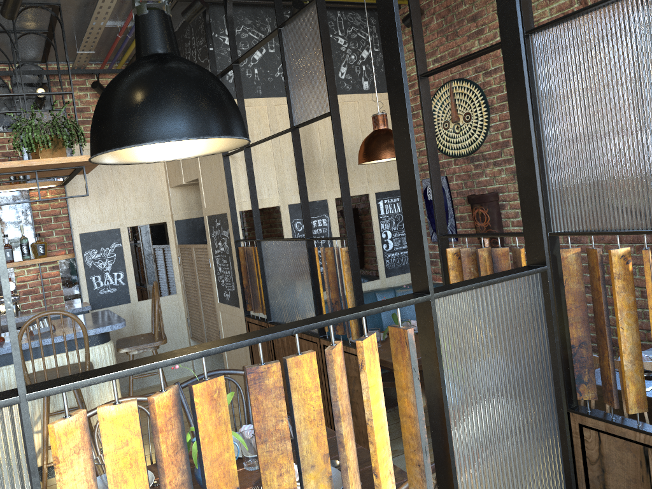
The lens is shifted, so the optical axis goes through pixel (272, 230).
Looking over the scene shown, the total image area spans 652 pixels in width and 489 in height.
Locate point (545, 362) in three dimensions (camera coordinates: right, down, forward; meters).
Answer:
(0.60, 0.29, 1.24)

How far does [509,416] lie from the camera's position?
3.89 ft

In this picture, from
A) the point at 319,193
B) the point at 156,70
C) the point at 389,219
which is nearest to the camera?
the point at 156,70

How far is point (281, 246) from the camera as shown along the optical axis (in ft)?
12.2

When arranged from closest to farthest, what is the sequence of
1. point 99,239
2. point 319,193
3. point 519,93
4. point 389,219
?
point 519,93
point 319,193
point 389,219
point 99,239

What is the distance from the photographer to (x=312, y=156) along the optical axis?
185 inches

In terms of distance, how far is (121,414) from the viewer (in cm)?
84

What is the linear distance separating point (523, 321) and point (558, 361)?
0.13 metres

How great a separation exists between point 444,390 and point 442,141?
3842 millimetres

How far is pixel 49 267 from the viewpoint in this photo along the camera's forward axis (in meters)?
5.37

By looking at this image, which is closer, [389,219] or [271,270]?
[271,270]

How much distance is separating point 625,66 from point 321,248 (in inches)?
73.3

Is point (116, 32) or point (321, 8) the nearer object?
point (321, 8)

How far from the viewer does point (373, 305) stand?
105cm

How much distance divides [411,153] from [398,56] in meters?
0.19

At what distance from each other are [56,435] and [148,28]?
1359 millimetres

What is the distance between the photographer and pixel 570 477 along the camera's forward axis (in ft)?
4.07

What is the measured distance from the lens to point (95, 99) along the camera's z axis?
5.61m

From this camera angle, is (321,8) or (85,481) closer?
(85,481)

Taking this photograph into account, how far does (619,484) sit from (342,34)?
4031 millimetres

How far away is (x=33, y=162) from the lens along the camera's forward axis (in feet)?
12.3

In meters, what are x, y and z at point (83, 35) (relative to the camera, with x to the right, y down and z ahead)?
(-1.63, -1.67, 4.80)

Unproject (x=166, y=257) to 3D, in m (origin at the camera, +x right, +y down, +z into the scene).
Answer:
(-1.11, 0.29, 5.87)
